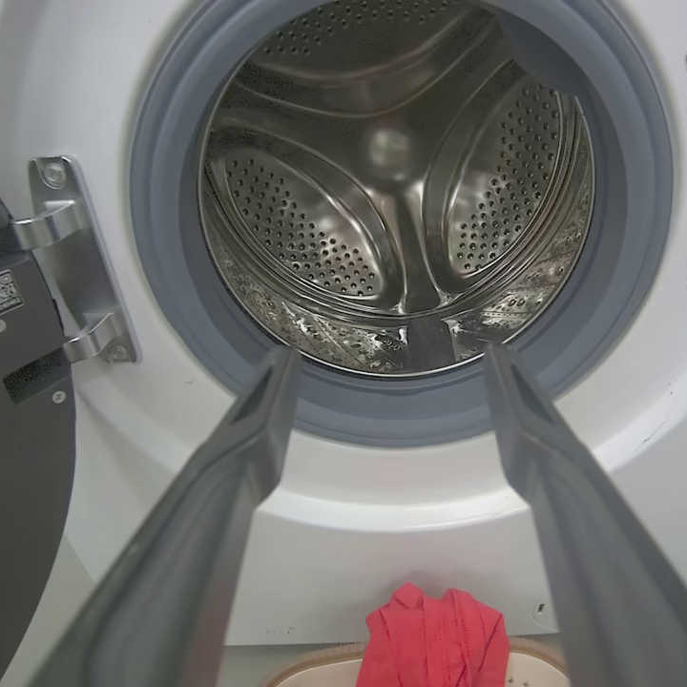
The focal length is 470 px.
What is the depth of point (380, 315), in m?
0.743
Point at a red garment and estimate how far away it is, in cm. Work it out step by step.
Position in the image: (439, 642)
Opposite edges: (370, 634), (506, 634)
Size in pixels = 506 - 370 = 136 px
Real size ≈ 11.5 cm
Depth = focal length · real size / size in pixels = 470 · 11.5 / 136 = 39.7 cm
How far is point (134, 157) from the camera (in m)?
0.271
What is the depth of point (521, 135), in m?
0.638
